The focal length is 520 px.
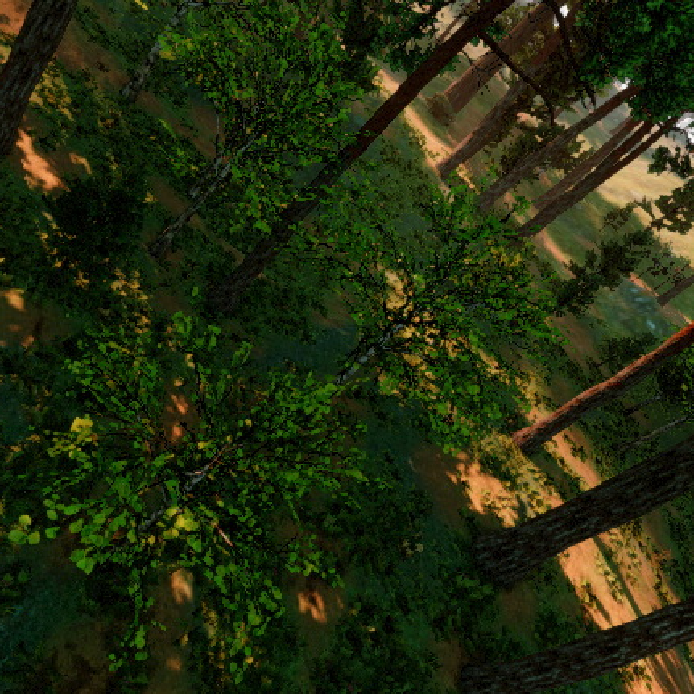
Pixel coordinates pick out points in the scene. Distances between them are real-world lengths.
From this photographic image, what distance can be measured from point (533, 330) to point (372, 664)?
25.4 ft

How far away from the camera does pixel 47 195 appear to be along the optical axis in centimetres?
1243

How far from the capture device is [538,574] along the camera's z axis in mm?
15406

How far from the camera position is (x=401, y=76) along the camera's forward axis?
144 ft

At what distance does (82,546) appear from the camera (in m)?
8.69

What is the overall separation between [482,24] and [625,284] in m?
35.4

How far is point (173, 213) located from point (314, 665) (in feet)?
42.5

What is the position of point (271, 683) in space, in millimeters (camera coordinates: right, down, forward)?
(-1329, 5599, 9485)

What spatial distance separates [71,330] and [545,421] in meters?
15.2

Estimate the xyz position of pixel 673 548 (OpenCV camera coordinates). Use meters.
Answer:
(13.12, 7.87, 22.97)

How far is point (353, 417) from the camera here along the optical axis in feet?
51.3

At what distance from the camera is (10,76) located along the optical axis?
34.9ft

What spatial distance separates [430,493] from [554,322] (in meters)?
19.1

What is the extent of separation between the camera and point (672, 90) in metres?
11.4

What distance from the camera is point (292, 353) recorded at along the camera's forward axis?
53.1ft

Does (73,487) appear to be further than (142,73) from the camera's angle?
No

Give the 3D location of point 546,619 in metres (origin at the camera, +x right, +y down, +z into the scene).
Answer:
(5.00, 6.73, 14.43)

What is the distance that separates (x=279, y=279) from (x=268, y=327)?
3.65 meters

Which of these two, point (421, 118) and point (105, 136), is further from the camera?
point (421, 118)

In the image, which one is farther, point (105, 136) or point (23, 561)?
point (105, 136)

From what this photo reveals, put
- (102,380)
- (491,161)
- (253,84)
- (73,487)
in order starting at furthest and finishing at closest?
(491,161) → (253,84) → (73,487) → (102,380)

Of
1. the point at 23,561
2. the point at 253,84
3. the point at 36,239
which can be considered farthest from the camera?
the point at 253,84

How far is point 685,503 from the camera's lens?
93.7 ft
